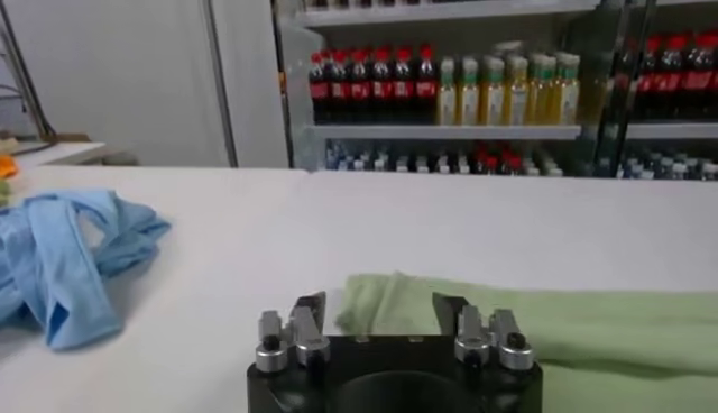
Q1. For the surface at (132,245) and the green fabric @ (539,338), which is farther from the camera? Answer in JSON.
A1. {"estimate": "surface at (132,245)"}

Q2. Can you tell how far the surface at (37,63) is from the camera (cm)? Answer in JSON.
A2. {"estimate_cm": 214.9}

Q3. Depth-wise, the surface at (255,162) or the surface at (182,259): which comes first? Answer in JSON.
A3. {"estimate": "surface at (182,259)"}

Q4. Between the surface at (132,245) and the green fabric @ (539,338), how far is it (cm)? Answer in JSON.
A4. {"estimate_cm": 34.3}

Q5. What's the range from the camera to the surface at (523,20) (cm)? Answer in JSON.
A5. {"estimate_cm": 131.9}

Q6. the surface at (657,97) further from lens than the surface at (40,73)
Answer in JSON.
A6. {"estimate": false}

